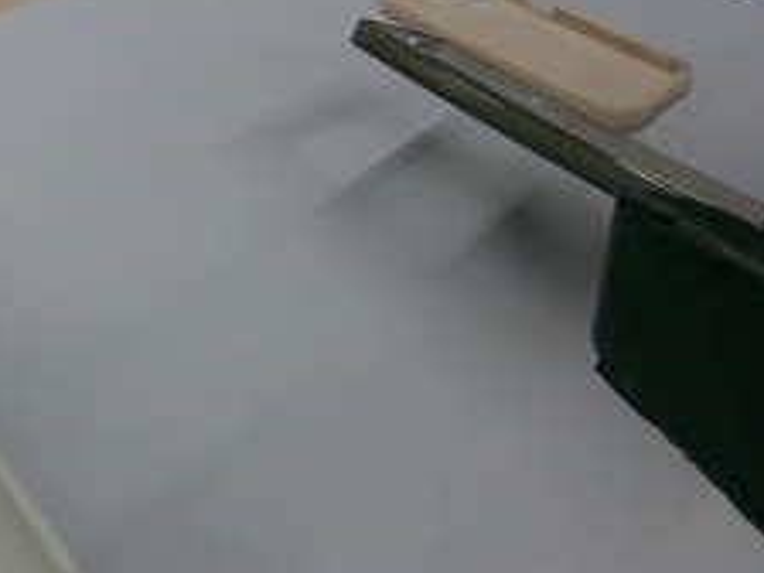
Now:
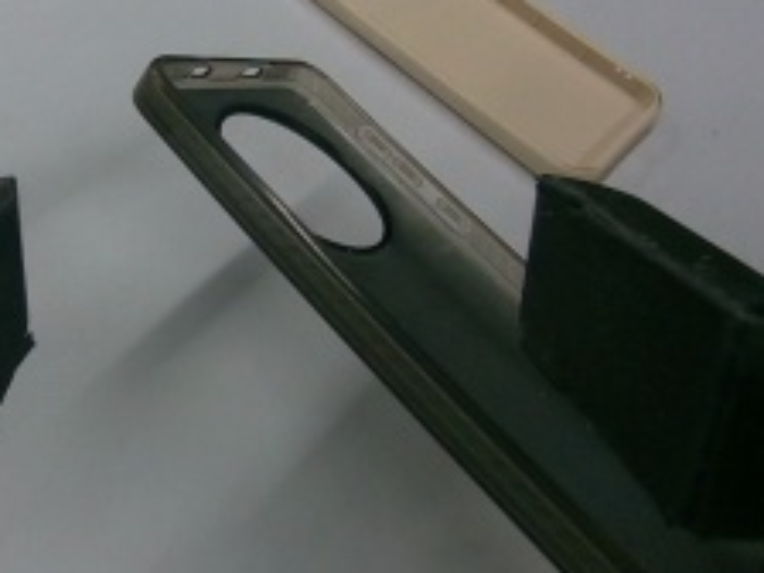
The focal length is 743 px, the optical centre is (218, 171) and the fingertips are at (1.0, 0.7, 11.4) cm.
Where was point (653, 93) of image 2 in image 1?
[684, 66]
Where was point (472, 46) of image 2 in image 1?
[534, 46]
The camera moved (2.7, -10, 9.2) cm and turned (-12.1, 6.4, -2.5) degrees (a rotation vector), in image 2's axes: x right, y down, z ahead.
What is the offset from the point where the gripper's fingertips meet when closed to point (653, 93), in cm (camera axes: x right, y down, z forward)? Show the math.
Match in image 1: (684, 66)
Lens distortion: small
With the camera's turn undone = (684, 66) rotated by (12.1, -6.4, 2.5) degrees = (602, -71)
Shift in y = -71 - 93 = -164 px
Pixels from centre = -71 - 171 = -242 px
Depth = (focal length × move down - pixels from centre × move ahead) / shift = (743 × (-10) - (-242) × 9.2) / (-164) = (-7430 - (-2226.4)) / (-164) = -5203.6 / (-164) = 31.7 cm
Right of the camera = (x - centre x) × depth / focal length = (653 - 218) × 31.7 / 743 = 18.6 cm
Down from the camera = (y - centre y) × depth / focal length = (93 - 171) × 31.7 / 743 = -3.3 cm
Offset = (right, down, depth) - fingertips = (18.6, -3.3, 31.7) - (1.0, 0.7, 11.4) = (17.6, -4.0, 20.3) cm
Between the fingers? no
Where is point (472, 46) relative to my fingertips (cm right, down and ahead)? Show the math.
Match in image 1: (534, 46)
Lens distortion: small
With the camera's turn undone = (534, 46) rotated by (12.1, -6.4, 2.5) degrees = (463, -102)
Shift in y = -102 - 46 = -148 px
Pixels from centre = -102 - 171 = -273 px
Depth = (focal length × move down - pixels from centre × move ahead) / shift = (743 × (-10) - (-273) × 9.2) / (-148) = (-7430 - (-2511.6)) / (-148) = -4918.4 / (-148) = 33.2 cm
Right of the camera = (x - centre x) × depth / focal length = (472 - 218) × 33.2 / 743 = 11.3 cm
Down from the camera = (y - centre y) × depth / focal length = (46 - 171) × 33.2 / 743 = -5.6 cm
Offset = (right, down, depth) - fingertips = (11.3, -5.6, 33.2) - (1.0, 0.7, 11.4) = (10.3, -6.3, 21.8) cm
Between the fingers? no
